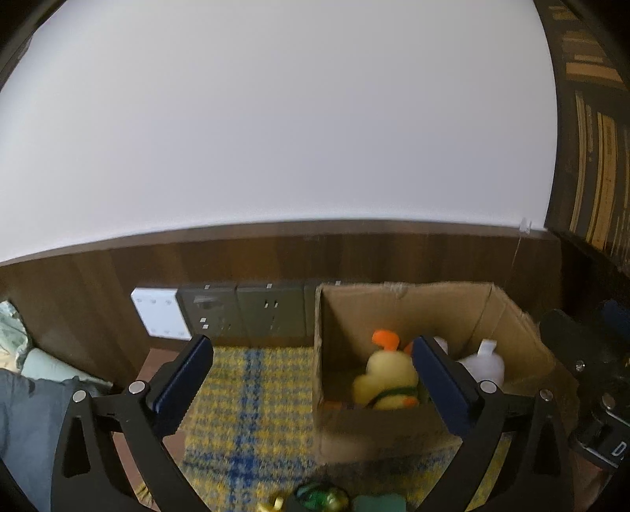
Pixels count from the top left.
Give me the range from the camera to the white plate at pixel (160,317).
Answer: 0.31 m
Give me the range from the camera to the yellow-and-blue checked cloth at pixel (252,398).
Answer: 0.29 m
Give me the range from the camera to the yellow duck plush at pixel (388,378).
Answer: 0.25 m
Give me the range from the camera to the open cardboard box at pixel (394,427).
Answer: 0.14 m
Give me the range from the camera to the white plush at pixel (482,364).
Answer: 0.18 m
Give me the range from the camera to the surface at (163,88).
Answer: 0.20 m
